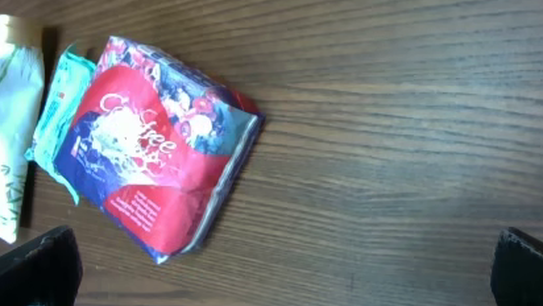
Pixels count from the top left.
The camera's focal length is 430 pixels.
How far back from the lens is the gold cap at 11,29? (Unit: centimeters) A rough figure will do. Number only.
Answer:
40
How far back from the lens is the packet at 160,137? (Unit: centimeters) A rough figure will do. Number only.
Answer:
29
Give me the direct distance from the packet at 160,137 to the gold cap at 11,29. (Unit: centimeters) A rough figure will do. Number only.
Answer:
22
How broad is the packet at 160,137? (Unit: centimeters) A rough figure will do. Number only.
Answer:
13
